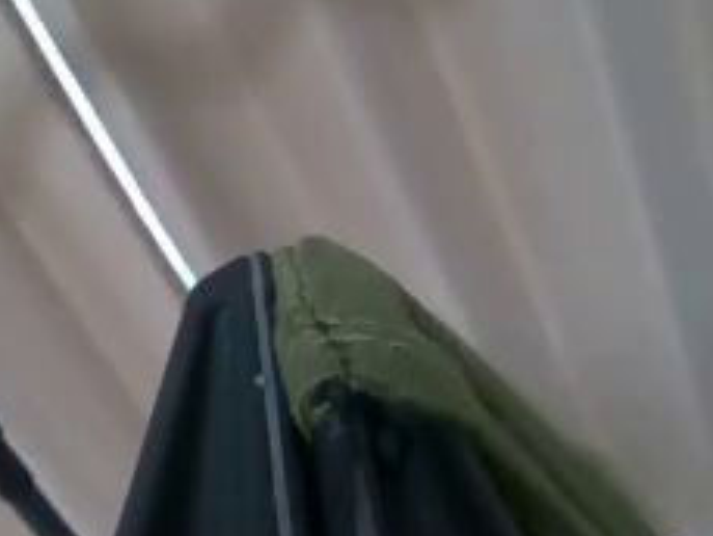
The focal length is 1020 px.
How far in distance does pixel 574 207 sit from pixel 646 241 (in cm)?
7.3

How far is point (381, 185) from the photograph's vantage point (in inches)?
34.18

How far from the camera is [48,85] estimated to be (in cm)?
75.6

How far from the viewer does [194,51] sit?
0.796 meters

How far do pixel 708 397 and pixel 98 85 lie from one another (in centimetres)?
68.6

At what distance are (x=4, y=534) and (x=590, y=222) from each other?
0.666 m

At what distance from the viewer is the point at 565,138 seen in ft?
2.922

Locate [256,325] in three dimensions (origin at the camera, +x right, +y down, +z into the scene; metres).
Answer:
(-0.010, 0.006, 0.100)

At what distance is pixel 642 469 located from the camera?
114.9 centimetres

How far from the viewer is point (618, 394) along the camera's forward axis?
1078 mm

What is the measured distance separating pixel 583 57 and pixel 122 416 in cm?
53.1

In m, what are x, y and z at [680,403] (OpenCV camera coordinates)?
(0.319, 0.137, 1.077)

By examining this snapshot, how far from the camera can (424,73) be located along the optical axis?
0.845m

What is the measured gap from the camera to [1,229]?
0.858 metres

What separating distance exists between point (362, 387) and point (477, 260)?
85.8 cm

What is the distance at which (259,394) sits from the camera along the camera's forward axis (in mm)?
95

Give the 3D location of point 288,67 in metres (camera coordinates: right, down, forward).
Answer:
(-0.056, -0.156, 0.804)
